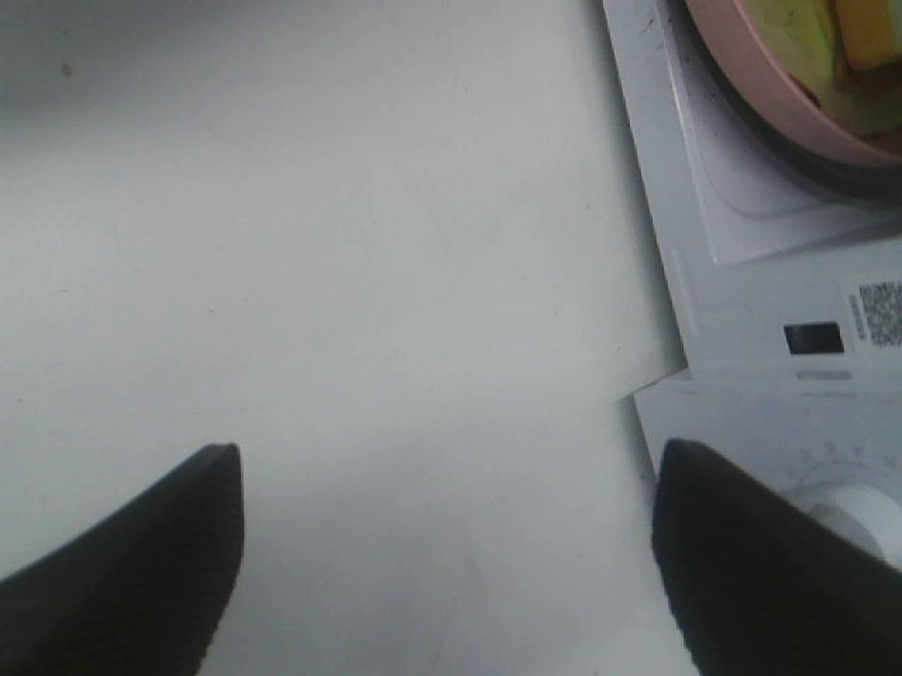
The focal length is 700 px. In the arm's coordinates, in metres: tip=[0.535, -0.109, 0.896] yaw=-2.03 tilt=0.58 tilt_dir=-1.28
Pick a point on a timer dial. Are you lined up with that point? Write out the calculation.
Timer dial: pixel (853, 520)
Where the gripper would land: (261, 403)
Error right in the image ≈ 0.148 m
Error up in the image ≈ -0.029 m
Image right, in the arm's axes = (cos(yaw), sin(yaw)) = (cos(-2.03), sin(-2.03)) = (-0.443, -0.896)
Image up, in the arm's axes = (-sin(yaw), cos(yaw)) = (0.896, -0.443)
Move = error right × image right + error up × image up = 0.148 × (-0.443, -0.896) + (-0.029) × (0.896, -0.443) = (-0.092, -0.120) m
Goal = tip + move = (0.535, -0.109) + (-0.092, -0.120) = (0.443, -0.229) m
Length of the move = √((-0.092)² + (-0.120)²) = 0.151 m
Lined up (within 0.02 m)? 0.151 ≥ 0.02, so no
